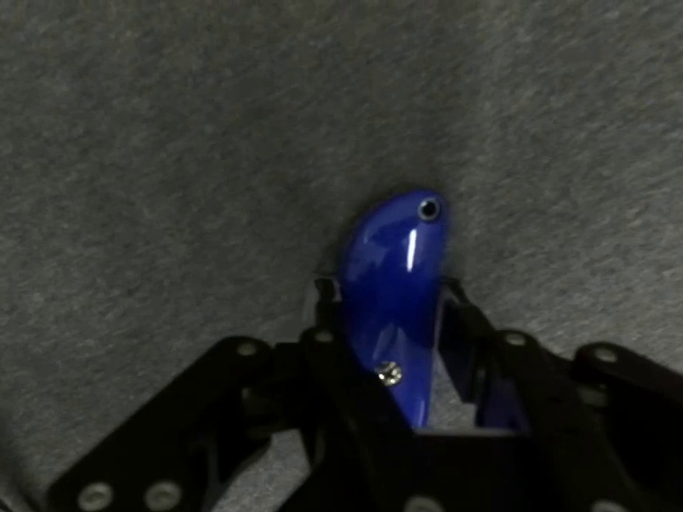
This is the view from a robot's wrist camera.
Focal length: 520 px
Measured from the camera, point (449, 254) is seven inches away.
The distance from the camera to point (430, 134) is six inches.
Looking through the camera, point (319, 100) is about six inches away.
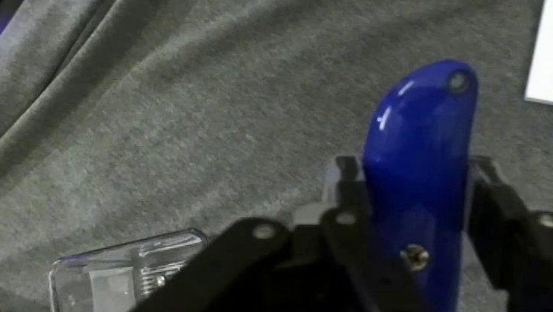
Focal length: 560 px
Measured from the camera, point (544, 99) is twelve inches away.
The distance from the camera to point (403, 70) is fourteen inches.
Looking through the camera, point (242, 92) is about fifteen inches away.
